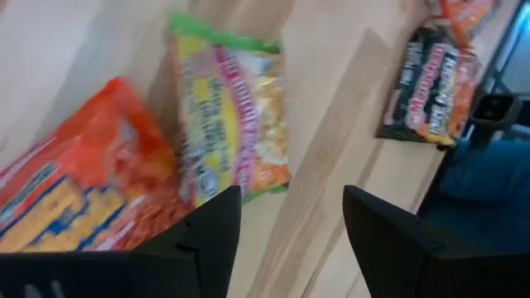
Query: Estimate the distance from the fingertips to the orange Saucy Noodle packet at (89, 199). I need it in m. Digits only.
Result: 0.142
